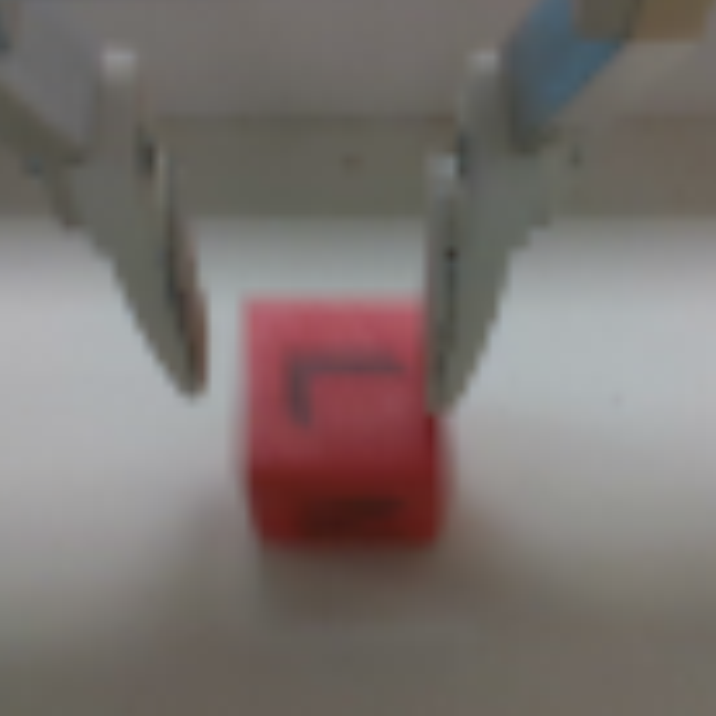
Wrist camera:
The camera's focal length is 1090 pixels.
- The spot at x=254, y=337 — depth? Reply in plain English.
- About 195 mm from the camera.
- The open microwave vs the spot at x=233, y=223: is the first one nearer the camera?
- I can't spot any open microwave.
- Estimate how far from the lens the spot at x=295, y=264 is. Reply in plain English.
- Depth: 253 mm.
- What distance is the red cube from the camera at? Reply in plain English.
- It's roughly 185 mm from the lens.
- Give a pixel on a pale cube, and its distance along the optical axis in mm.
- This photo doesn't show any pale cube.
